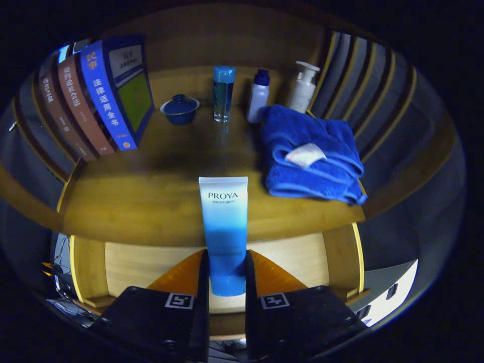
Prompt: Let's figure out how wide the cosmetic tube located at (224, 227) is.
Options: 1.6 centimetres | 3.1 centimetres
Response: 3.1 centimetres

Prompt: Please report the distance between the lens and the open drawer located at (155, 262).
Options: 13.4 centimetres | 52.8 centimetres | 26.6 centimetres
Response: 26.6 centimetres

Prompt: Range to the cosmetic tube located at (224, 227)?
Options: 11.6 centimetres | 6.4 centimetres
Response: 11.6 centimetres

